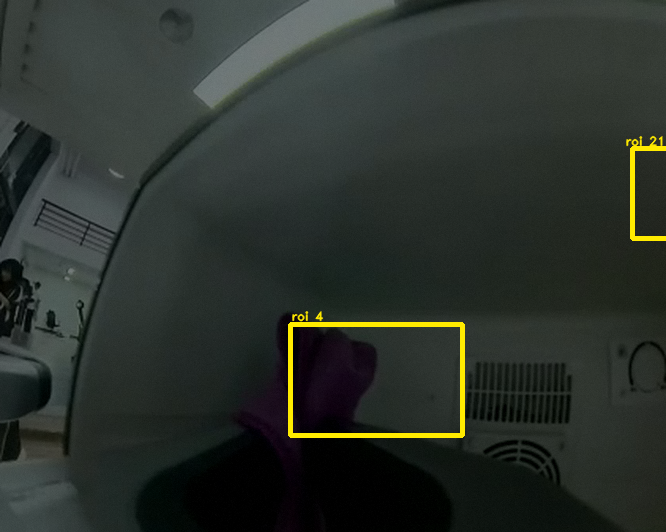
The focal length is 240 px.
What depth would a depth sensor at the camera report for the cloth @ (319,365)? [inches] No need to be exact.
I'd estimate 4 in.
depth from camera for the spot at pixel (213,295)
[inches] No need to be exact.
Approximately 5 in.
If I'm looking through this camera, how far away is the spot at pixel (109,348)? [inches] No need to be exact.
Close to 3 in.
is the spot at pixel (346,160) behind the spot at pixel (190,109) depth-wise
No.
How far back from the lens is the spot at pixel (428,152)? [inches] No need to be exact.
It's roughly 3 in from the lens.
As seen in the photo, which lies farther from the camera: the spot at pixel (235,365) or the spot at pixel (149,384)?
I think the spot at pixel (235,365).
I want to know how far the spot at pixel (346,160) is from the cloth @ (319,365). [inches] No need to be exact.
Roughly 3 in in a straight line.
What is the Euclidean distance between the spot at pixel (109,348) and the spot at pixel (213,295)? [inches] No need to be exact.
It comes to 2 in.
